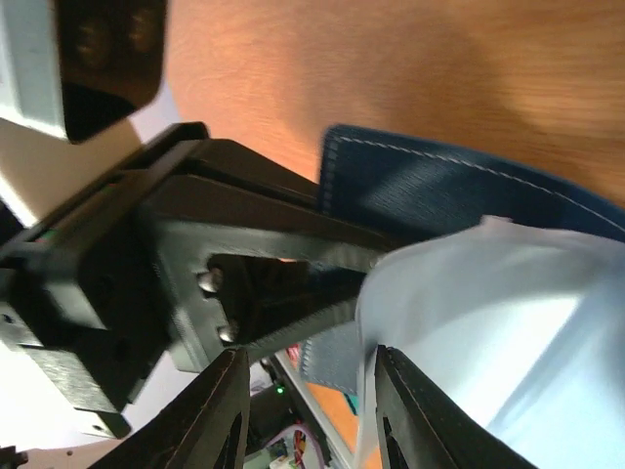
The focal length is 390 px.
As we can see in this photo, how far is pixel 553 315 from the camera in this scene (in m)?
0.085

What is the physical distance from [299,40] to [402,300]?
12.6 centimetres

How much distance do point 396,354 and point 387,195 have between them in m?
0.040

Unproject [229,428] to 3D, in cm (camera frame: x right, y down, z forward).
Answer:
(-1.7, 4.1, 8.0)

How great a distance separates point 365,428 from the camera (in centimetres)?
10.8

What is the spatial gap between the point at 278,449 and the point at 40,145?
21.11 inches

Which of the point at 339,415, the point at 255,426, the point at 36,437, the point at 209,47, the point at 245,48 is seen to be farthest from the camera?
the point at 36,437

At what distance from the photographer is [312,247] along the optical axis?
4.00 inches

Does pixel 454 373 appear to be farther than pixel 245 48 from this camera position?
No

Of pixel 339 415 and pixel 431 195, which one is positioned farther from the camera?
pixel 339 415

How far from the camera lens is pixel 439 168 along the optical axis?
0.306ft

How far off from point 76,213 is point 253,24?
15.4 cm

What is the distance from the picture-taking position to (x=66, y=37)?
0.246 feet

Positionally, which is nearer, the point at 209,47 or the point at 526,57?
the point at 526,57

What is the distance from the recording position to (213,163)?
0.118 m

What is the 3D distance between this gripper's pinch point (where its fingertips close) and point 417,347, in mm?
30

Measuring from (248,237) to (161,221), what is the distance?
2.2 centimetres

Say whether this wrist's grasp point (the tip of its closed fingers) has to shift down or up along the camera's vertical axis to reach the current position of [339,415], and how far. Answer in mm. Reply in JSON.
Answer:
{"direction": "down", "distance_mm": 141}

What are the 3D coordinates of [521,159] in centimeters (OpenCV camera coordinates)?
(5.1, -1.7, 9.2)

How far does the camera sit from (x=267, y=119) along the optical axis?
242 mm

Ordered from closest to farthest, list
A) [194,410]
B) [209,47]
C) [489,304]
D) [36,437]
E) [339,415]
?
[194,410]
[489,304]
[209,47]
[339,415]
[36,437]

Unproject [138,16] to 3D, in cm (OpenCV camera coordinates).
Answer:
(-4.2, -5.2, 9.2)

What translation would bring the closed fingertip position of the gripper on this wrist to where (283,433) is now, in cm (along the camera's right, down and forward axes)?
(-3.6, 23.7, 41.8)

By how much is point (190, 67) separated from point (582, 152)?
15.29 inches

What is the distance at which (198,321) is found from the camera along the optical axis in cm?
11.5

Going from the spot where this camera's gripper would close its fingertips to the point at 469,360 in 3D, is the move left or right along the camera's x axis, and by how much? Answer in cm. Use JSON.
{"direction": "right", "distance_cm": 4.2}

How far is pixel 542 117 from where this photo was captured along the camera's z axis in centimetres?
8.3
